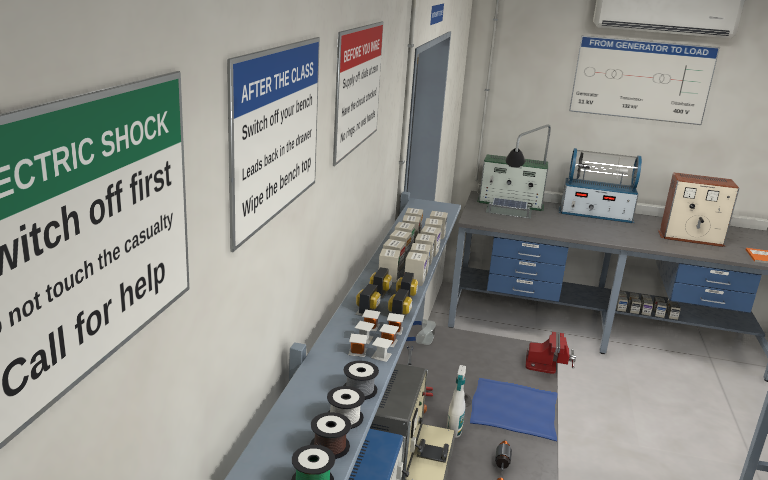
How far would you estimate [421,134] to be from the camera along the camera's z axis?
4268 millimetres

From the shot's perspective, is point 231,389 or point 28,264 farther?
point 231,389

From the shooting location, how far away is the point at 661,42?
4.76m

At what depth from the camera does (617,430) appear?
4.00 m

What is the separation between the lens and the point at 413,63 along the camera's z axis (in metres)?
3.06

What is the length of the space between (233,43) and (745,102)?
177.65 inches

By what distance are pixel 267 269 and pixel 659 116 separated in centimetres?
410.7

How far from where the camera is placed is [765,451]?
3.91 meters

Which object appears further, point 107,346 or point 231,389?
point 231,389

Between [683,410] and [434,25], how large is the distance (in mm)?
2757

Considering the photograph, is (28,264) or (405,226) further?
(405,226)

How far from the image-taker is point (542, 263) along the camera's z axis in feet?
15.37

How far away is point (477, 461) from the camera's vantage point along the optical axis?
241.4 centimetres

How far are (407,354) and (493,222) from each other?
192.8 centimetres

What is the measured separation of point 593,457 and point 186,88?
3.34 m

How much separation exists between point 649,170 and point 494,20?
1.58 meters

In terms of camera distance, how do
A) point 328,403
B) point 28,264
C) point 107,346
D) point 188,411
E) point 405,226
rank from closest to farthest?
point 28,264 → point 107,346 → point 188,411 → point 328,403 → point 405,226

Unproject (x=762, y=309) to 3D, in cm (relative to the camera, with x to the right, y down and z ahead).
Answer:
(287.3, 52.7, 524.1)

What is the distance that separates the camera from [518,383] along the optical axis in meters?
2.89

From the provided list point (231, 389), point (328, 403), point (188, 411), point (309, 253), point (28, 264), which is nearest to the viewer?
point (28, 264)

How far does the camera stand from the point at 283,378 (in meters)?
1.86

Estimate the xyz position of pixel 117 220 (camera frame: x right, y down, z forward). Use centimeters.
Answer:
(-37.4, -2.7, 97.0)

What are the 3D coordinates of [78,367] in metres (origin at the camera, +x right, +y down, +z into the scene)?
(-0.411, 0.172, 0.930)
